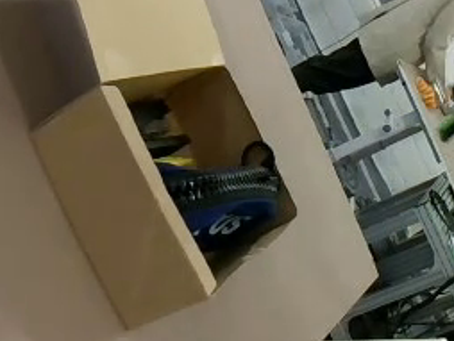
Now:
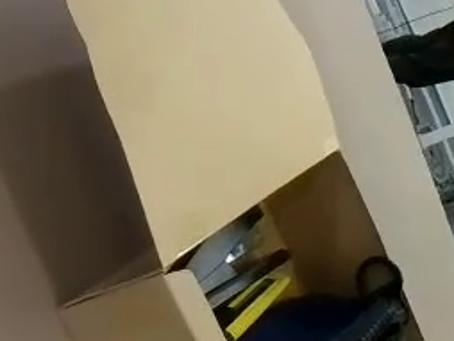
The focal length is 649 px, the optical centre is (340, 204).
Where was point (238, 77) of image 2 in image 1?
out of view
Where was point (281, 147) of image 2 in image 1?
[179, 46]
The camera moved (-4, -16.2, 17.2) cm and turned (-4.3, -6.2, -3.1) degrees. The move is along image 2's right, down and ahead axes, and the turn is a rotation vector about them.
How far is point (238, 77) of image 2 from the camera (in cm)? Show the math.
In image 1: out of view, so can't triangulate
Estimated depth: about 38.6 cm
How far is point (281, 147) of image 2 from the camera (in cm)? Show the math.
In image 1: (179, 46)
Lens distortion: too large to triangulate
Estimated depth: about 41.1 cm
